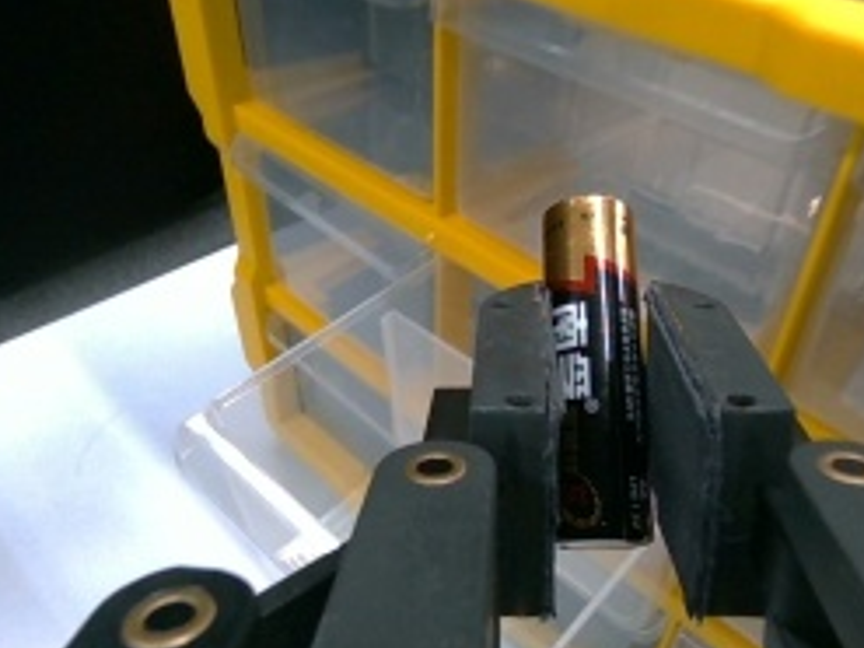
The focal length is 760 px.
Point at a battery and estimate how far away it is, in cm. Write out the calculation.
Pixel: (592, 369)
Edges: (586, 196), (605, 539)
Size in pixels = √((605 − 586)² + (539 − 196)²) = 344 px
Physical size ≈ 5.0 cm
Depth = focal length × physical size / size in pixels = 760 × 5.0 / 344 = 11.0 cm
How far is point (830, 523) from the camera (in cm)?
6.2
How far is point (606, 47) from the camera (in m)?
0.18
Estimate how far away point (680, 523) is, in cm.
8.4
